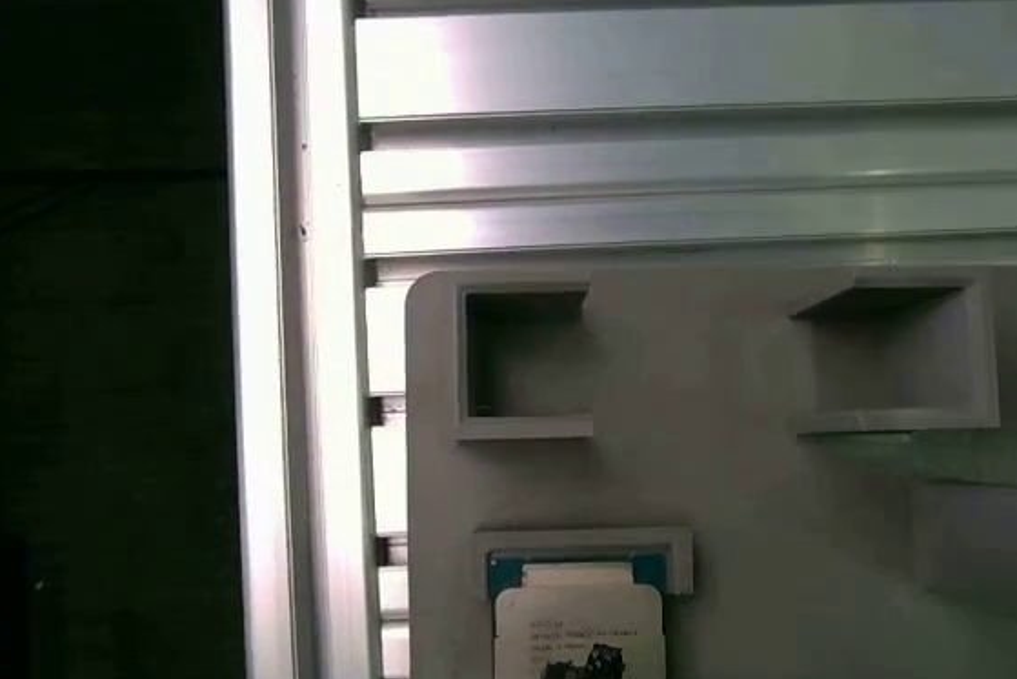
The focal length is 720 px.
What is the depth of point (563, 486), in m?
0.20
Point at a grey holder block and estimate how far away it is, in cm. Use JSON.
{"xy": [901, 343], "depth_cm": 19.3}
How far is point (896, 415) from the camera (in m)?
0.17
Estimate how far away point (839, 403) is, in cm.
20.2
